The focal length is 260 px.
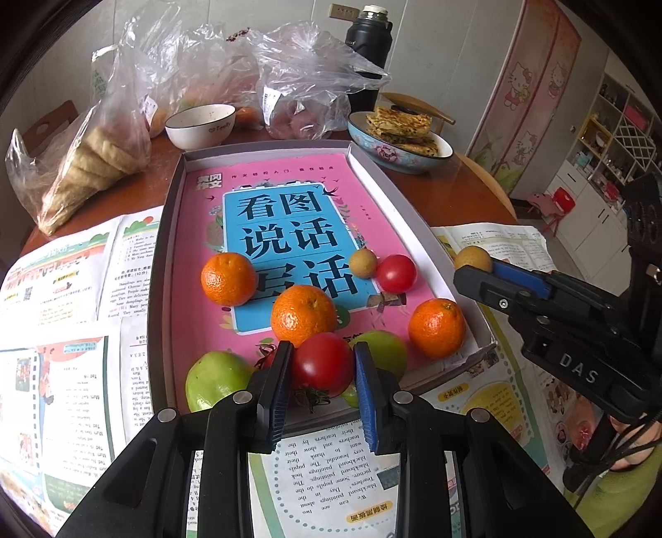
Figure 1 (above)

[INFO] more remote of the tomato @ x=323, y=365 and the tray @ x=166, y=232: The tray.
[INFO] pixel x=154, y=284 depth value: 14.7cm.
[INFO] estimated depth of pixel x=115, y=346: 14.6cm.
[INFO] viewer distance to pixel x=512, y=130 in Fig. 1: 119.9cm.
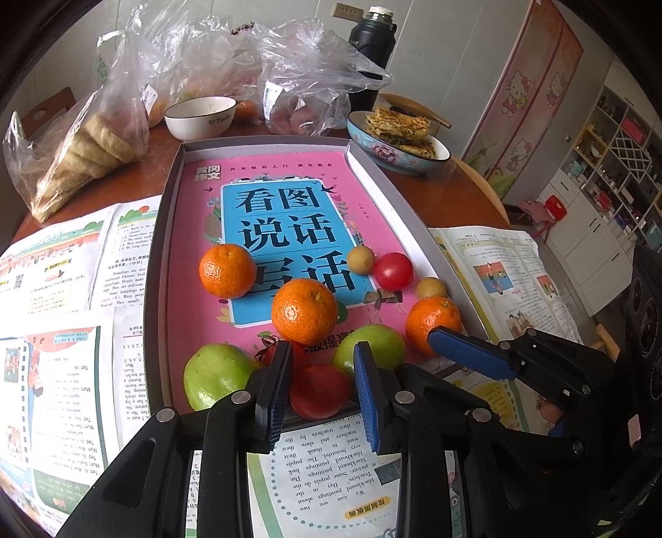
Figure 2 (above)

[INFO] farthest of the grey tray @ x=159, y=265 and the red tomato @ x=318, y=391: The grey tray.
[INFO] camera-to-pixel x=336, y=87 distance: 29.0cm.
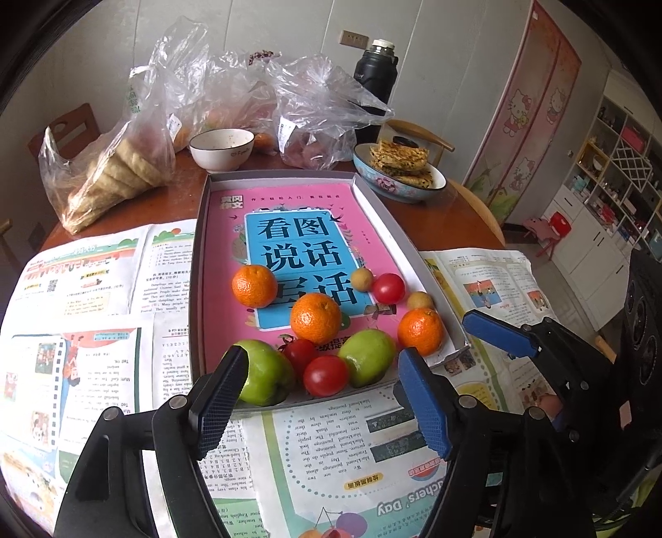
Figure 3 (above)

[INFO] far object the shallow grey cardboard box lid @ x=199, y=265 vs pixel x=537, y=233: Pixel x=537, y=233.
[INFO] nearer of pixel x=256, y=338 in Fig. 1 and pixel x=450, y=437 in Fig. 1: Pixel x=450, y=437 in Fig. 1.
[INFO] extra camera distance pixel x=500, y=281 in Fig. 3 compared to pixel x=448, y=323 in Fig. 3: 10.7cm.
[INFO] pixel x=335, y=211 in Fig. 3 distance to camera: 34.2cm.
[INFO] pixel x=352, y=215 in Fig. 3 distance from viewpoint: 34.1cm.
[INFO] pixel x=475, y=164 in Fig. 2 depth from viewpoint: 145.3cm.
